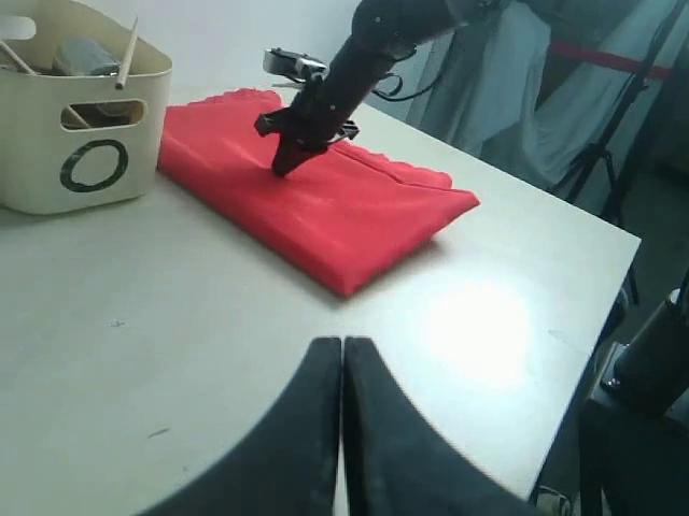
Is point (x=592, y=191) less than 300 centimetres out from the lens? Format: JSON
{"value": true}
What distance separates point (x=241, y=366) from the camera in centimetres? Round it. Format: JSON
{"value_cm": 41}
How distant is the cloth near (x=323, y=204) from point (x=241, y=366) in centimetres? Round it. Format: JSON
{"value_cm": 27}
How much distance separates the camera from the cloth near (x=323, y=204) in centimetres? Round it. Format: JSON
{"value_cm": 63}
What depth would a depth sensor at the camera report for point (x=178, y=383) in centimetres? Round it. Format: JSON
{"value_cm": 38}
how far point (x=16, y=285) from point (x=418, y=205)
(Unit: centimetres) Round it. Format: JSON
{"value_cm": 42}
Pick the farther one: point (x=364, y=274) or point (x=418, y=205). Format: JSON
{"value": "point (x=418, y=205)"}
